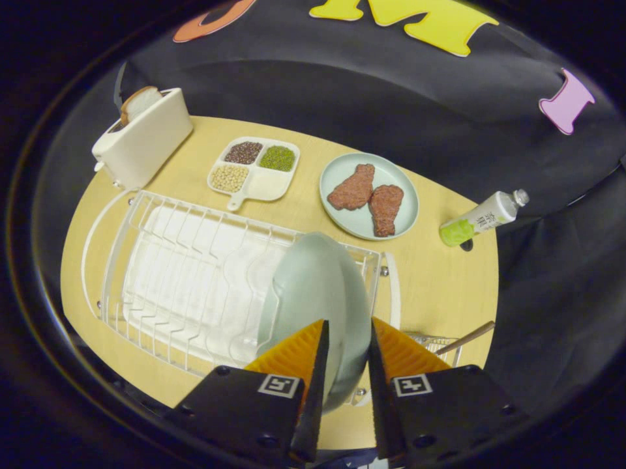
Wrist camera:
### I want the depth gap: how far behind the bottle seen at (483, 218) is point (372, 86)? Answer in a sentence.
The range offset of point (372, 86) beyond the bottle seen at (483, 218) is 6.9 cm.

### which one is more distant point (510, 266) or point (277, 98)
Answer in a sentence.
Between point (277, 98) and point (510, 266), the one that lies farther from the camera is point (510, 266).

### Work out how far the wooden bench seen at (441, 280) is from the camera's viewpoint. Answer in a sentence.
The distance from the camera to the wooden bench seen at (441, 280) is 36.6 cm.

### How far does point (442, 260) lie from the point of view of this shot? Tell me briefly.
The camera is separated from point (442, 260) by 38.6 cm.

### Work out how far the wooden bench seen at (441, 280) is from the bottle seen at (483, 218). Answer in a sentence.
Measured in 3D, the distance from the wooden bench seen at (441, 280) to the bottle seen at (483, 218) is 17.5 cm.

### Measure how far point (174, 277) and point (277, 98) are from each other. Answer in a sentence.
A straight line from point (174, 277) to point (277, 98) would be 50.8 cm long.

